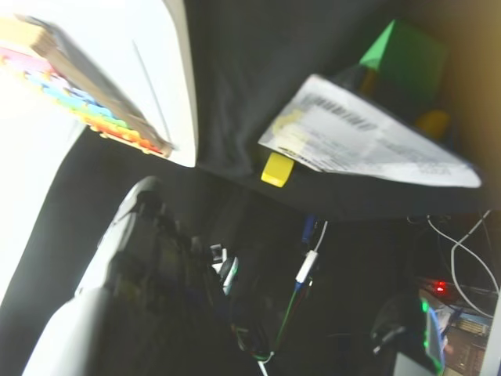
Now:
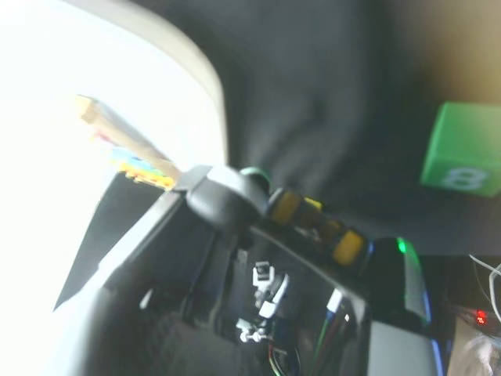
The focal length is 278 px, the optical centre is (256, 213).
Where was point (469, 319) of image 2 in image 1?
[430, 289]
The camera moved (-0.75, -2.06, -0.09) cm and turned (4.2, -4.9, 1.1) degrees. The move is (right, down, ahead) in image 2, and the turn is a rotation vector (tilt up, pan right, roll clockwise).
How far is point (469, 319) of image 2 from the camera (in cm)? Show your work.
Same point in image 1: (430, 289)
Lens distortion: too large to triangulate
Estimated depth ≈ 71.9 cm
